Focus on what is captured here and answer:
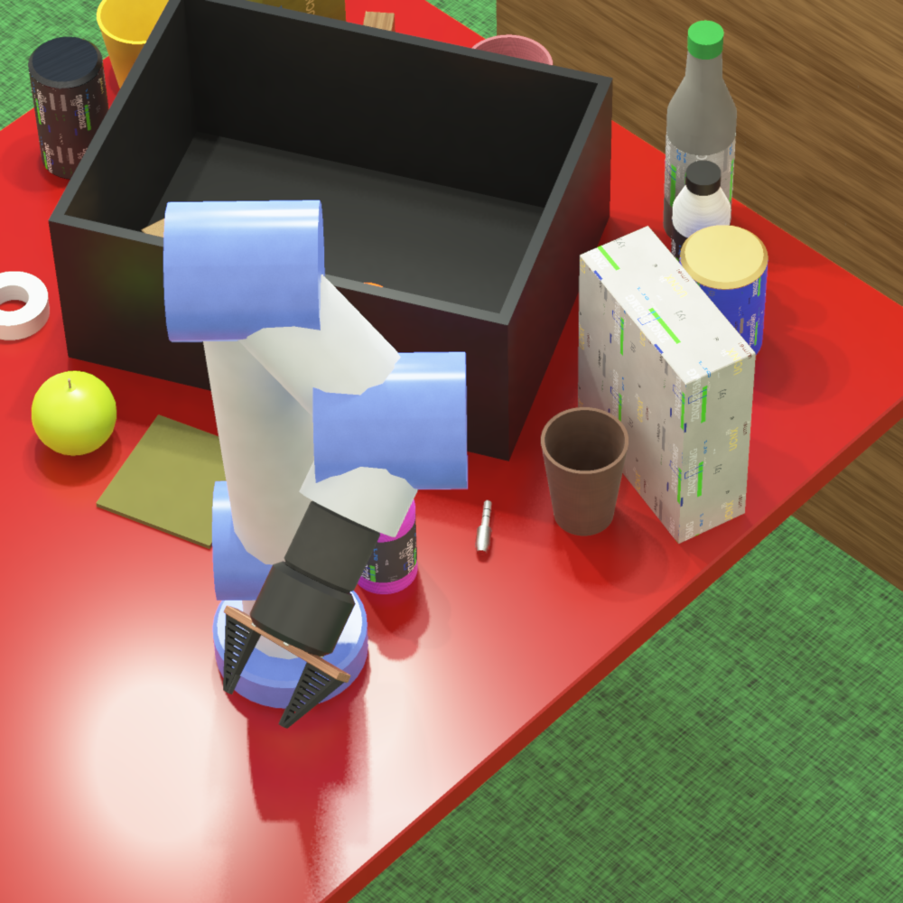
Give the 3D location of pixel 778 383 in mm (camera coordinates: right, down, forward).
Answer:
(280, -58, 3120)

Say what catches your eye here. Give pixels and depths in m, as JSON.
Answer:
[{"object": "cup", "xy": [584, 468], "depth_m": 3.026}, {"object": "plug", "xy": [484, 532], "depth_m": 3.003}]

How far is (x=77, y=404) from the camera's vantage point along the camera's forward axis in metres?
3.04

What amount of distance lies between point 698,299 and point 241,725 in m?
0.50

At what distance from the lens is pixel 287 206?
2.44 m

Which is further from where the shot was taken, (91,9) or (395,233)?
(91,9)

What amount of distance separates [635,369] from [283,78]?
19.65 inches

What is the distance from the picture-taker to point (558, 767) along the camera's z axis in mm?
3835

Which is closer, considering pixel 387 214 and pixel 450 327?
pixel 450 327

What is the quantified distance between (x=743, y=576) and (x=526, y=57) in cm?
90.1

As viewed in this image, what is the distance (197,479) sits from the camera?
305.6 centimetres

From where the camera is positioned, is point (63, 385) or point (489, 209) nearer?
point (63, 385)

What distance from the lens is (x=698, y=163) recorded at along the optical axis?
10.153 ft

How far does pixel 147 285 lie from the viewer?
3.05 metres

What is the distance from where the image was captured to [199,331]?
95.91 inches

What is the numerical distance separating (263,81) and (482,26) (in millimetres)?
1354

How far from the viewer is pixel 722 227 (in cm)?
308.9

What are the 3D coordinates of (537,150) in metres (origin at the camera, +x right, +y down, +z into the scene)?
(0.076, -0.265, 3.204)
